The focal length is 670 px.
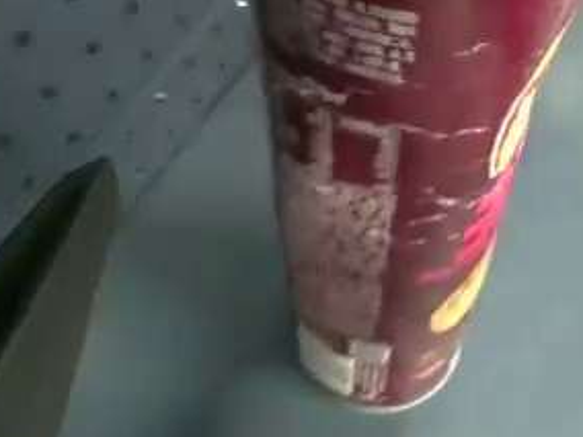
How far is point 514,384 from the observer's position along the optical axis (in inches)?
9.91

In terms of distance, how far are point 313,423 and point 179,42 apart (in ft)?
0.574

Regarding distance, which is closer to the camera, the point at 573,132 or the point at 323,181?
the point at 323,181

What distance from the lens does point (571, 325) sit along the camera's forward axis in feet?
0.862

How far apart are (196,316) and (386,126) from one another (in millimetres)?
178

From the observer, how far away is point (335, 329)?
19.9cm

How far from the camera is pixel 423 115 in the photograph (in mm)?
117

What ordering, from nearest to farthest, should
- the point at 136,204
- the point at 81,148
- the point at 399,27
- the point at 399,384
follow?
1. the point at 399,27
2. the point at 399,384
3. the point at 81,148
4. the point at 136,204

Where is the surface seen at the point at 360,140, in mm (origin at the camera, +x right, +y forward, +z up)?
(13, 126, 15)

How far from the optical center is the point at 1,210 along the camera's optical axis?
0.246 metres

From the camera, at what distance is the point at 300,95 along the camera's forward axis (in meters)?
0.126

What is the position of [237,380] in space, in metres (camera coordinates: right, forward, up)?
(-0.020, 0.263, -0.064)

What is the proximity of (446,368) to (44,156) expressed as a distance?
0.548 feet

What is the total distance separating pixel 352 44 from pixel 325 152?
0.102 ft

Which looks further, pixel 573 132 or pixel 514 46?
pixel 573 132

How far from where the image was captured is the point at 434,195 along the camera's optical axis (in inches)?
5.41

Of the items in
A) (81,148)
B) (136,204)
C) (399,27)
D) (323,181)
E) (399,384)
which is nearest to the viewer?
(399,27)

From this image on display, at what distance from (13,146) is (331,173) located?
0.148m

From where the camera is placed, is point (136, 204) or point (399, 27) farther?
point (136, 204)

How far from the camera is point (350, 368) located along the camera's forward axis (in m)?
0.218

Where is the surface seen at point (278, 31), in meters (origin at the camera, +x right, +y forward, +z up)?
(-0.002, 0.118, 0.033)

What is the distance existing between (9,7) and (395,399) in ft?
0.605

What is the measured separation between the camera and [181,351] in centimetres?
27.2
